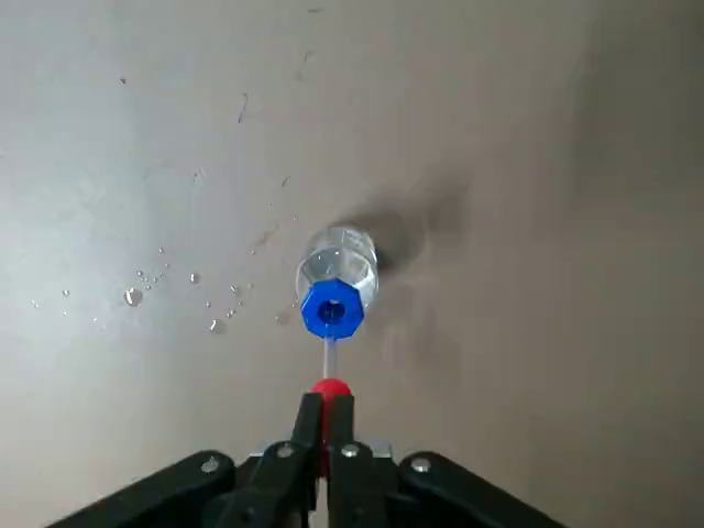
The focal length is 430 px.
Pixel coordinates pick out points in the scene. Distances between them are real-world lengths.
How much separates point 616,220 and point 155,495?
0.358 m

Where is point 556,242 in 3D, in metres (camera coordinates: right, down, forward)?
(0.162, -0.019, 0.339)

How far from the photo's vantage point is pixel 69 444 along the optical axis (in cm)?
40.7

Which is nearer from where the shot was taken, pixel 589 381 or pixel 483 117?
pixel 483 117

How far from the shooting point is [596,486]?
0.426 metres

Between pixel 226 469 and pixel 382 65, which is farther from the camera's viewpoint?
pixel 382 65

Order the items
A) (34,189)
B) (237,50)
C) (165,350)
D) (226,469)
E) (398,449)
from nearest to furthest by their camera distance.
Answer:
(226,469), (237,50), (34,189), (165,350), (398,449)

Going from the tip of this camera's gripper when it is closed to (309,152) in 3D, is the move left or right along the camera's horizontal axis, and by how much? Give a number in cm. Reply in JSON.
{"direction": "left", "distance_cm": 2.4}

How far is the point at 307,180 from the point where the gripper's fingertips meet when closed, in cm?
20.7

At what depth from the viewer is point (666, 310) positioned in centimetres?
35.9

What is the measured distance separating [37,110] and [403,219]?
27.9 centimetres

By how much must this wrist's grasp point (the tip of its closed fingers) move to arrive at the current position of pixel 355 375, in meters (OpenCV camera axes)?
(0.011, 0.043, 0.225)

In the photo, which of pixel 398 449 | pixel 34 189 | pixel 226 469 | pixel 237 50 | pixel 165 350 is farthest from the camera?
pixel 398 449

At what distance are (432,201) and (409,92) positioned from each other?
3.18 inches

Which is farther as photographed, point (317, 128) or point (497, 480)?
point (497, 480)

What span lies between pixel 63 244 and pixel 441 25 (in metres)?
0.332

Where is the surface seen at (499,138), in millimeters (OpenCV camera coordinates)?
(108, -94, 312)

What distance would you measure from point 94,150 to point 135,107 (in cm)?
4.7

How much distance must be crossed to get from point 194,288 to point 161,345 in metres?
0.065

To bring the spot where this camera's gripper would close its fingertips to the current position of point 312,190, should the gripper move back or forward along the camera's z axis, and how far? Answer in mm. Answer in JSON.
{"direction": "forward", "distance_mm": 169}

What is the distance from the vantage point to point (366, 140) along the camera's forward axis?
0.313 meters

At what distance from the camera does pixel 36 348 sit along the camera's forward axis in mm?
371

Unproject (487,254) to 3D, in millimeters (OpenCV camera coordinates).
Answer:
(108, -9, 342)

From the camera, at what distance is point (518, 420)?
1.305 ft

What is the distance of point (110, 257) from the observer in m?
0.343

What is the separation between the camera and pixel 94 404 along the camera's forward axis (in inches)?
15.39

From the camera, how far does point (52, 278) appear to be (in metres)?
0.349
